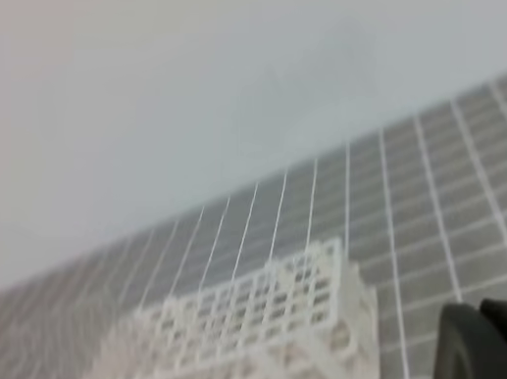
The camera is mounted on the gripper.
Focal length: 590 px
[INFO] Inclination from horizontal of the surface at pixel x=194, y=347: 3 deg
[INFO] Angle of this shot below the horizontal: 22 deg
